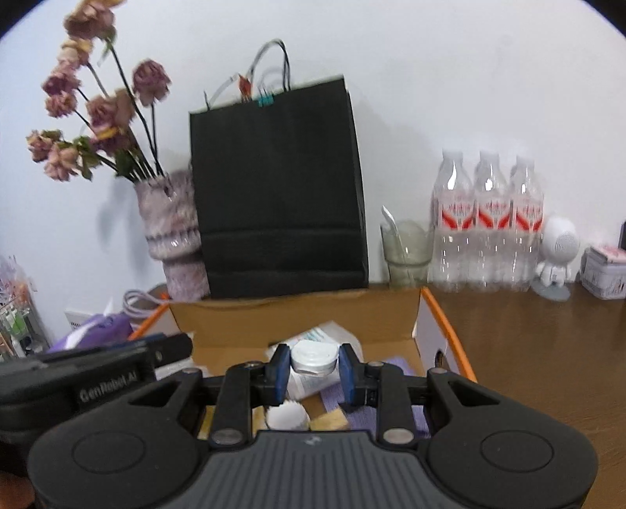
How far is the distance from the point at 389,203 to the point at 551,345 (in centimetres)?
33.2

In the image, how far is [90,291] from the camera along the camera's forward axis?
2.556 ft

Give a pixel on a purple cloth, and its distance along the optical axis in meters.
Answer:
(364, 419), 0.238 meters

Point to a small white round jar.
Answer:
(315,358)

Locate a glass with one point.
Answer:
(407,250)

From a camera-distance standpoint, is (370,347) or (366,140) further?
(366,140)

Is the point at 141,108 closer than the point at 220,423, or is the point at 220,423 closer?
the point at 220,423

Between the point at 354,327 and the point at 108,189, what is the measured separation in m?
0.699

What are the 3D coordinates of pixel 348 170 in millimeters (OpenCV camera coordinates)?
(42, -137, 338)

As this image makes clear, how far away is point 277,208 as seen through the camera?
39.2cm

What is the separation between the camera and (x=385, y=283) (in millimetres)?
496

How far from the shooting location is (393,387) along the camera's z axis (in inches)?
3.17

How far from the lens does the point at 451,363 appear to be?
0.713 feet

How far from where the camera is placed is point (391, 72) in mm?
361

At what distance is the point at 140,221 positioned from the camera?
1.974 ft

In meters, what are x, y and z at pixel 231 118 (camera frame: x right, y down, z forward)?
(-0.119, -0.236, 0.359)

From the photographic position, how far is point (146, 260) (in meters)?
0.645

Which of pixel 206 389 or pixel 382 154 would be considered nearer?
pixel 206 389

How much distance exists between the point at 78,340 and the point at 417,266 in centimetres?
47.0

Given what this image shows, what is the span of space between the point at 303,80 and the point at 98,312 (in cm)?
96.0

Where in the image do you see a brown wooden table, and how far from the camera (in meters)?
(539, 345), 0.284 meters
